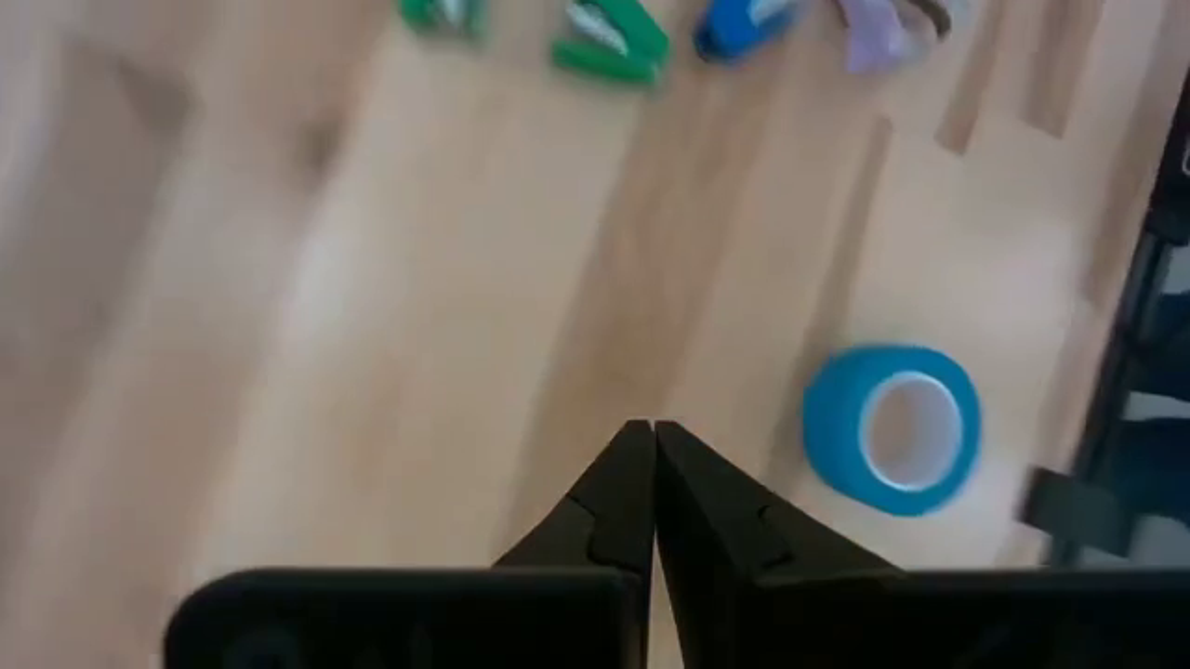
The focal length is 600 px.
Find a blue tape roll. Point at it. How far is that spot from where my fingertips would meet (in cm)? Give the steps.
Where the fingertips would meet: pixel (654, 445), depth ≈ 11.0 cm
Blue tape roll: pixel (906, 482), depth ≈ 21.6 cm
Forward = object depth - fingertip depth = 21.6 - 11.0 = 10.6 cm
Right of the fingertips ≈ 10.1 cm
Down from the fingertips ≈ 3.2 cm
Distance = √(forward² + right² + down²) = √(10.6² + 10.1² + 3.2²) = 15.0 cm
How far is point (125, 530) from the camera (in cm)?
18.3
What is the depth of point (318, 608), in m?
0.035
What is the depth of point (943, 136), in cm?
24.4
